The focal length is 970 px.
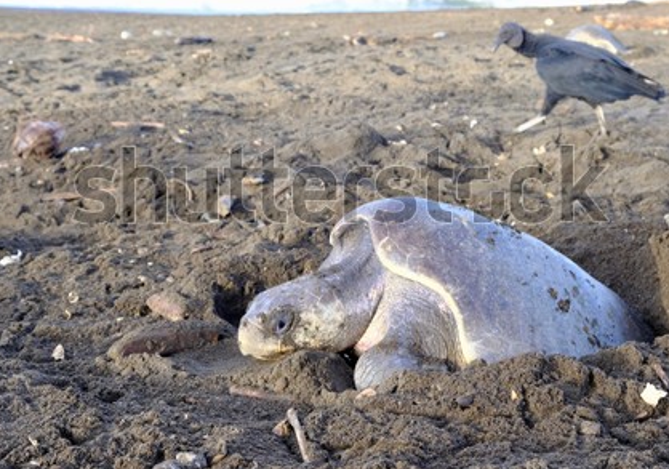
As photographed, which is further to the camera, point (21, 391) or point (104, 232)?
point (104, 232)

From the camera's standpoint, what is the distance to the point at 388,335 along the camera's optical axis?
3080 mm

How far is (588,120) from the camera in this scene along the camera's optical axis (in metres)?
6.42

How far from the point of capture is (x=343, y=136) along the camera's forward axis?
220 inches

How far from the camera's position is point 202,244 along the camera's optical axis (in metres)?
4.31

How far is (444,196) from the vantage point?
486 centimetres

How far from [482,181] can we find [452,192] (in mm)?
321

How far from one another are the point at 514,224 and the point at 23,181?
2.62 meters

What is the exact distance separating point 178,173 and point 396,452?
10.3ft

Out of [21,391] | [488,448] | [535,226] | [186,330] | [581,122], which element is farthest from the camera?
[581,122]

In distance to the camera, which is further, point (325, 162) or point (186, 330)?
point (325, 162)

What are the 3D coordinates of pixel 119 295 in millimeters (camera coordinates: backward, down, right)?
(-3743, 234, -829)

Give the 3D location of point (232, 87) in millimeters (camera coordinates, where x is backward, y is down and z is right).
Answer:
(-7684, -1173, -810)

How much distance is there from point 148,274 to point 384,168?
5.61ft

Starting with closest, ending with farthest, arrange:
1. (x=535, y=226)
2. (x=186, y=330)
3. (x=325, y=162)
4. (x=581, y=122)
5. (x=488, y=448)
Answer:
(x=488, y=448) → (x=186, y=330) → (x=535, y=226) → (x=325, y=162) → (x=581, y=122)

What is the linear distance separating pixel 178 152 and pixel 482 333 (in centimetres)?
304

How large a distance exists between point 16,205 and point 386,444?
10.0 feet

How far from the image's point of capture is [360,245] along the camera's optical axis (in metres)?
3.26

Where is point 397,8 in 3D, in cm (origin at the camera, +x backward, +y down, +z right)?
(-1782, -418, 117)

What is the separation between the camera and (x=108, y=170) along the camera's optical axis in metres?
5.19

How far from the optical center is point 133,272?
3.97 m

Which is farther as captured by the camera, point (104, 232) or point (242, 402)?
point (104, 232)

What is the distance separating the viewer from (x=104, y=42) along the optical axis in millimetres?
10549
